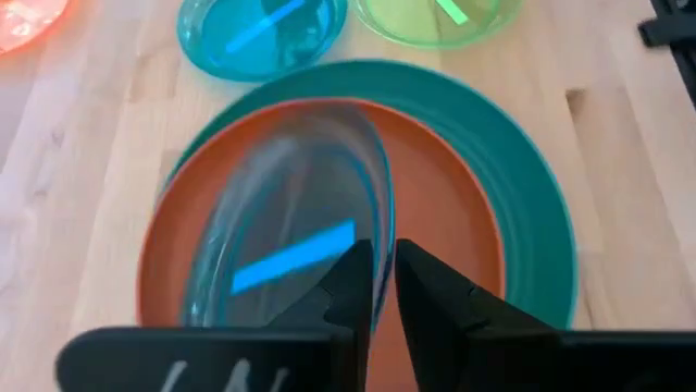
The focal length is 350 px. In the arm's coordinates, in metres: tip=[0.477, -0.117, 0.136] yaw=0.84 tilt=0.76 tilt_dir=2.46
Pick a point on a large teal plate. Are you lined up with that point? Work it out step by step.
Large teal plate: at (429, 96)
Spot straight below the gripper: (376, 311)
Gap right in the image ≈ 0.038 m
Gap up in the image ≈ 0.134 m
Image right, in the arm's axes = (cos(yaw), sin(yaw)) = (cos(0.84), sin(0.84)) = (0.667, 0.745)
Image up, in the arm's axes = (-sin(yaw), cos(yaw)) = (-0.745, 0.667)
Move = gap right * image right + gap up * image up = 0.038 * (0.667, 0.745) + 0.134 * (-0.745, 0.667) = (-0.074, 0.118) m
Target = tip + move = (0.477, -0.117) + (-0.074, 0.118) = (0.403, 0.001) m
Length of the move = sqrt((-0.074)^2 + 0.118^2) = 0.139 m
Lined up (within 0.02 m)? 0.139 >= 0.02, so no
